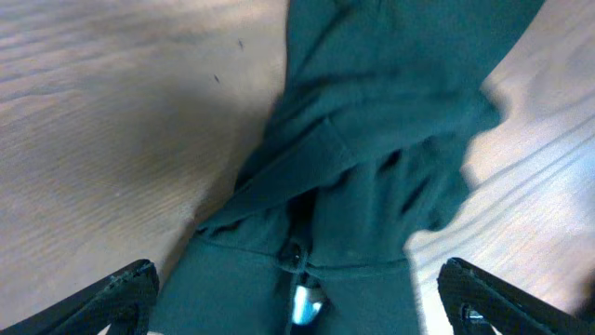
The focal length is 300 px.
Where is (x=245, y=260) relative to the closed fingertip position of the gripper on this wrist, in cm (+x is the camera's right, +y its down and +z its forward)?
(-4.0, 3.6, 13.3)

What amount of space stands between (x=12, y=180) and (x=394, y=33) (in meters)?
0.336

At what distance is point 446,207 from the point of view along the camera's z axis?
0.907 ft

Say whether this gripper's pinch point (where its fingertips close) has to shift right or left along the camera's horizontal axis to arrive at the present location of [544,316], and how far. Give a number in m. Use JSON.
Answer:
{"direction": "right", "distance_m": 0.050}

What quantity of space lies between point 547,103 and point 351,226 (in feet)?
0.894

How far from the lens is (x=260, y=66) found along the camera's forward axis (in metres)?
0.262

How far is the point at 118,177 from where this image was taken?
8.75 inches

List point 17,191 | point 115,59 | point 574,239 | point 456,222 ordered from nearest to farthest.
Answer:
1. point 17,191
2. point 115,59
3. point 456,222
4. point 574,239

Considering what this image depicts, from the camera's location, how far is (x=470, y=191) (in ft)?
0.940

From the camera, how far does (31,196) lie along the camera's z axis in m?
0.208

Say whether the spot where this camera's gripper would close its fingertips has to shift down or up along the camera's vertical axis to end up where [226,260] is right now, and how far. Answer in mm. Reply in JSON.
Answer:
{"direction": "down", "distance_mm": 35}

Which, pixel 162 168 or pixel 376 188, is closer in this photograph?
pixel 162 168

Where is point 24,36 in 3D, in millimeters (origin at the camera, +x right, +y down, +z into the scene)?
(-205, -98, 224)

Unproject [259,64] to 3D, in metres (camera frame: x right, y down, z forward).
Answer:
(-0.034, -0.090, 0.262)

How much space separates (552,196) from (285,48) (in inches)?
12.09

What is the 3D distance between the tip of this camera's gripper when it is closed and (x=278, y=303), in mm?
154

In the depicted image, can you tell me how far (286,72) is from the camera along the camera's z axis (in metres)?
0.267

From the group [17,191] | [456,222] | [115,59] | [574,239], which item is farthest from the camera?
[574,239]

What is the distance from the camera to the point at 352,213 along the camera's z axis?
0.241 meters

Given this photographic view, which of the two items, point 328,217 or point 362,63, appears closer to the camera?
point 328,217

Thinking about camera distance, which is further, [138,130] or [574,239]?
[574,239]

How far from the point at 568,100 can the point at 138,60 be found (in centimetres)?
44.0

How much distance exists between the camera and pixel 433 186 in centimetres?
27.0

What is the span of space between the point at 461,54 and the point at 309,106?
0.589ft

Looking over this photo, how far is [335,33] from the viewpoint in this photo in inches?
10.88

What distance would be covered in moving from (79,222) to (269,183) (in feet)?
0.449

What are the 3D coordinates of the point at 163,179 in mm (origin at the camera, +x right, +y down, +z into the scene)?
(-104, 8, 229)
